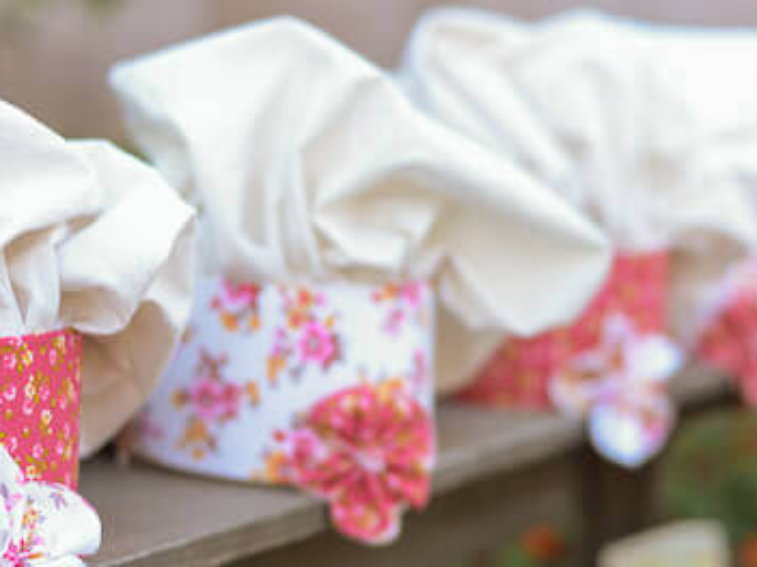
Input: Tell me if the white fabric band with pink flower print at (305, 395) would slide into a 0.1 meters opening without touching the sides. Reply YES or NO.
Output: NO.
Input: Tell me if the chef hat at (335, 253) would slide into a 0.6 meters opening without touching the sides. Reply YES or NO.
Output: YES.
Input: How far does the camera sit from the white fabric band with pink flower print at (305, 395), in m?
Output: 1.139 meters.
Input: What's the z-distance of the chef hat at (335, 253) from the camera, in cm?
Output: 113.6 centimeters.
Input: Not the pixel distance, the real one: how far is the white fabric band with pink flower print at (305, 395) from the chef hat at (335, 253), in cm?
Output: 7.9 centimeters.
